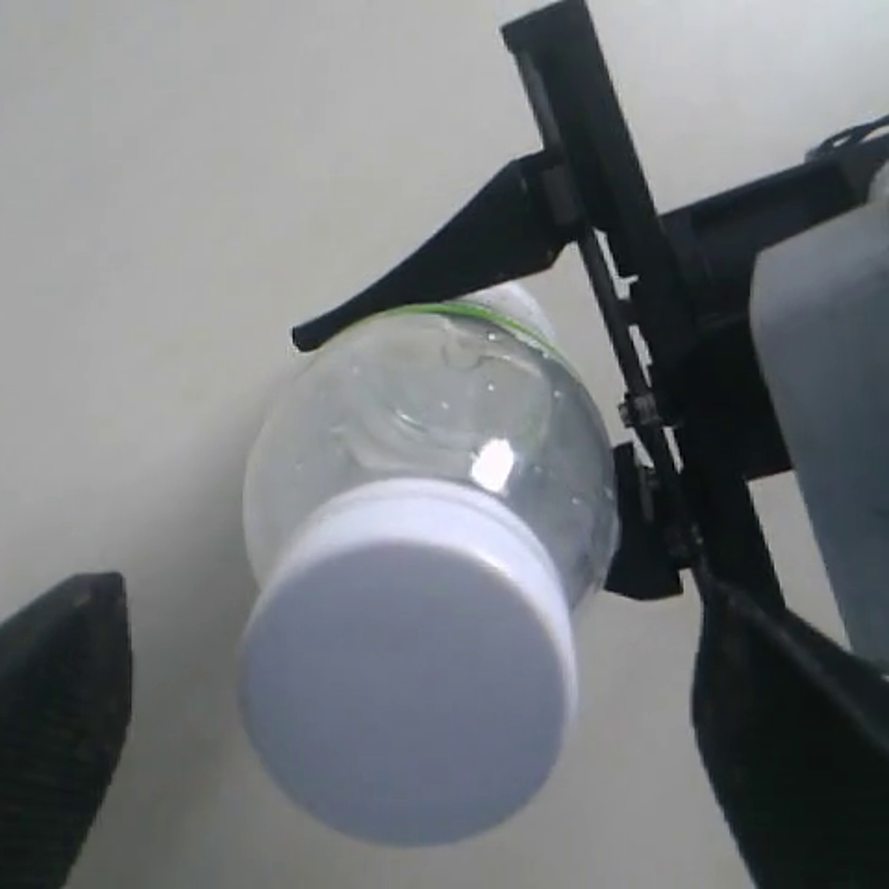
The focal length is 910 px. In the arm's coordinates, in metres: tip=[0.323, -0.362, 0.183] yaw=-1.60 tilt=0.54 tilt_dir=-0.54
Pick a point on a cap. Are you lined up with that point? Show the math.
Cap: at (410, 695)
Going straight down, the gripper lands at: (427, 646)
Gap right in the image ≈ -0.005 m
Gap up in the image ≈ -0.004 m
Image right, in the arm's axes = (cos(yaw), sin(yaw)) = (cos(-1.60), sin(-1.60)) = (-0.029, -1.000)
Image up, in the arm's axes = (-sin(yaw), cos(yaw)) = (1.000, -0.029)
Move = gap right · image right + gap up · image up = -0.005 · (-0.029, -1.000) + (-0.004) · (1.000, -0.029) = (-0.004, 0.005) m
New position = tip + move = (0.323, -0.362) + (-0.004, 0.005) = (0.319, -0.357) m
Length of the move = √((-0.004)² + 0.005²) = 0.006 m
Lined up (within 0.02 m)? 0.006 < 0.02, so yes
